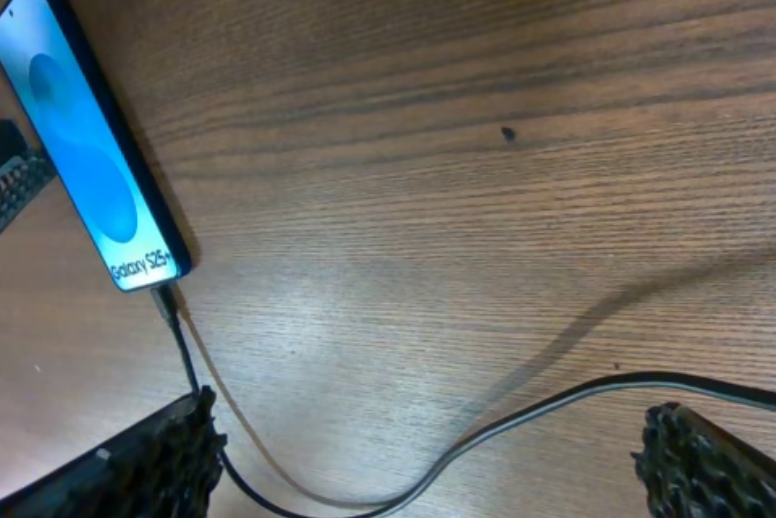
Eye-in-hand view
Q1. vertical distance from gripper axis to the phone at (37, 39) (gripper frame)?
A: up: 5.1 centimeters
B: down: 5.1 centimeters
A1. A

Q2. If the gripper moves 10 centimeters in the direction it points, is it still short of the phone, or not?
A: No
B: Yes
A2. B

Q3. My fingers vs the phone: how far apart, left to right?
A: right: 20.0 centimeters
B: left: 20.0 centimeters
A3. B

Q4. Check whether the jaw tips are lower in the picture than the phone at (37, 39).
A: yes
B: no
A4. A

